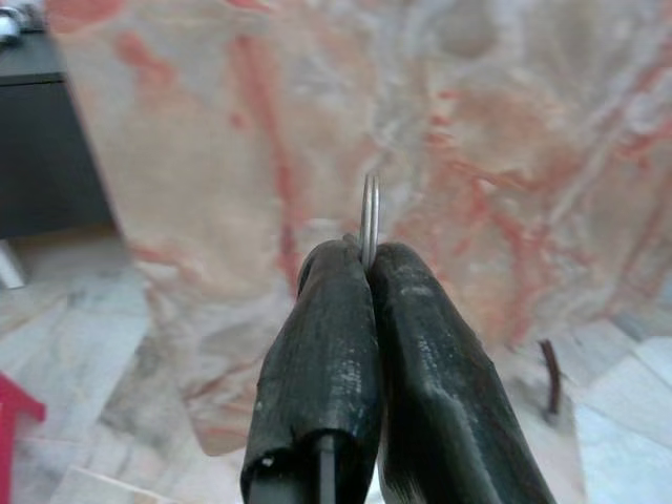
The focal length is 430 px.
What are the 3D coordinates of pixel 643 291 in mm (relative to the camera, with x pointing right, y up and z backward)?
(575, -84, -776)

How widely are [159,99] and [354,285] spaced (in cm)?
28.3

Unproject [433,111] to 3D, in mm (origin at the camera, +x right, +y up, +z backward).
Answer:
(91, 123, -384)

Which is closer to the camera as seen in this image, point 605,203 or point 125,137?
point 125,137

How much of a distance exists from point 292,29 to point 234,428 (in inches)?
18.84

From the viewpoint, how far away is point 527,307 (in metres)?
0.649

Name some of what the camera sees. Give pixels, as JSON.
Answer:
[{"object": "thin metal key ring", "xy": [370, 214]}]

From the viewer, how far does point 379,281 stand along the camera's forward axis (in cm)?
7.7

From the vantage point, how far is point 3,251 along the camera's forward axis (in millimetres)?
1030

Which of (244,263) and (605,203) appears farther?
(605,203)

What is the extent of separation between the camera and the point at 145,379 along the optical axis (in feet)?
3.010

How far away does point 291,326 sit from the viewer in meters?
0.063

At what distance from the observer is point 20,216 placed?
899 millimetres

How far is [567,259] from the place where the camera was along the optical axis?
2.009ft

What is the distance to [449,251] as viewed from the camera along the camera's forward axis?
504 mm

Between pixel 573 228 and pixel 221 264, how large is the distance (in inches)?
18.45

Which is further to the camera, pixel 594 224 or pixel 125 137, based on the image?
pixel 594 224

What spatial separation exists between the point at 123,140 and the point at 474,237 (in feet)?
1.259
